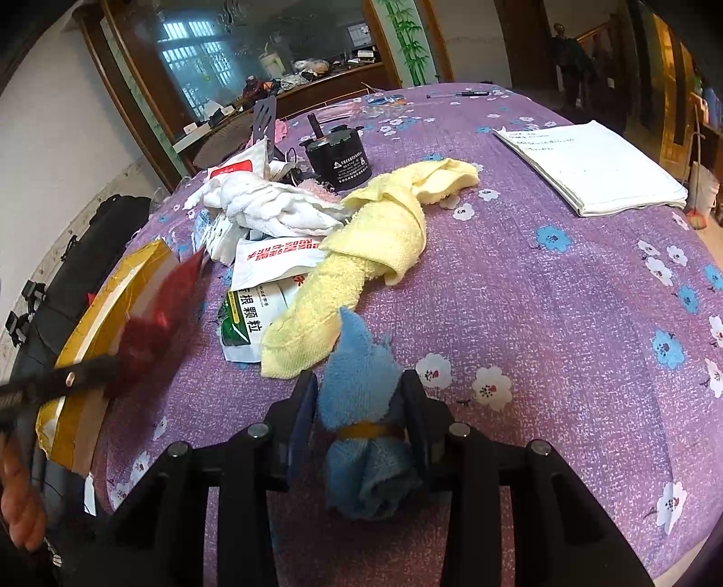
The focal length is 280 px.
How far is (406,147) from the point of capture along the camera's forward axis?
301mm

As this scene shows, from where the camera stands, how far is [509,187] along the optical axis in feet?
0.637

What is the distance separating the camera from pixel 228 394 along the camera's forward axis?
0.152 meters

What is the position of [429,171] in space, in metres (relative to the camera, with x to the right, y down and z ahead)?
(0.049, -0.094, 0.176)

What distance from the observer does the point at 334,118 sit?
0.517 m

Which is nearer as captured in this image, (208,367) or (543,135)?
(208,367)

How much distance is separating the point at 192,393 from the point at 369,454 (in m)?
0.142

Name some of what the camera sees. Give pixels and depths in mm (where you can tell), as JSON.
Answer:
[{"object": "blue towel roll", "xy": [360, 388], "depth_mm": 96}, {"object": "purple flowered bench", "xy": [565, 289], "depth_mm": 121}, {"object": "black cylinder", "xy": [337, 158], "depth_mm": 245}, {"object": "yellow towel", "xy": [362, 253], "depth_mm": 144}, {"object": "white notebook", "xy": [592, 167]}, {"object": "white cloth", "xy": [267, 206], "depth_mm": 188}]

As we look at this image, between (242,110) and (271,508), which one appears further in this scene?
(242,110)

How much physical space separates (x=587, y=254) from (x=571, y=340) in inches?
2.64

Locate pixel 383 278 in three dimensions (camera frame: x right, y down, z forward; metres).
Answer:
(0.015, -0.017, 0.172)

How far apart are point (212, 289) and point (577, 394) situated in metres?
0.272

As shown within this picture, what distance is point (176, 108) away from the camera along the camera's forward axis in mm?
1063

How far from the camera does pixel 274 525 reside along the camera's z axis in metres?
0.093

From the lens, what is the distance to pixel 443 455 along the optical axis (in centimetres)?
6.5

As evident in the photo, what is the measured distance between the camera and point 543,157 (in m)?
0.200

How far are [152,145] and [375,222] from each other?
1.889 m

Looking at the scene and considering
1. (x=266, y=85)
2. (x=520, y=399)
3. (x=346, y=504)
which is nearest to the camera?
(x=346, y=504)
